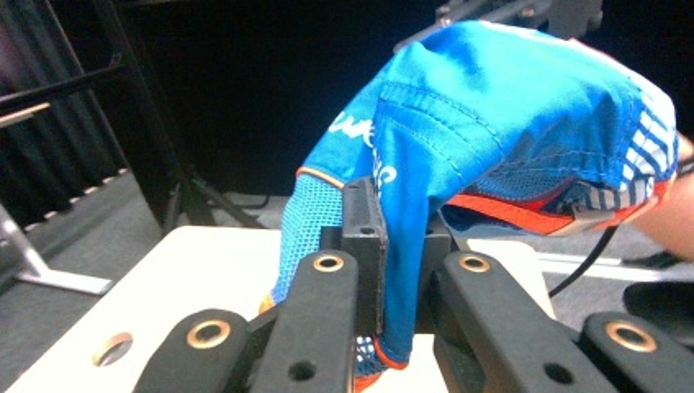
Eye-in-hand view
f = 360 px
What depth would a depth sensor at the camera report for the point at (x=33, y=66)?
~1.70 m
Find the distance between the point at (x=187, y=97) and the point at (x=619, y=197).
~1.74 m
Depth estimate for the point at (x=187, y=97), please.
~1.59 m
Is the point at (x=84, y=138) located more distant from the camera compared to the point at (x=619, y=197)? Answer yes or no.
yes
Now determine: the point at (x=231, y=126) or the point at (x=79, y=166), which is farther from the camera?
the point at (x=79, y=166)
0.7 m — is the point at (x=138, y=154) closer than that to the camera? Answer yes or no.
no
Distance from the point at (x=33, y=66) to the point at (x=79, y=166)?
~0.59 m
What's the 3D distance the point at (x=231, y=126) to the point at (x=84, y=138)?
~1.14 m
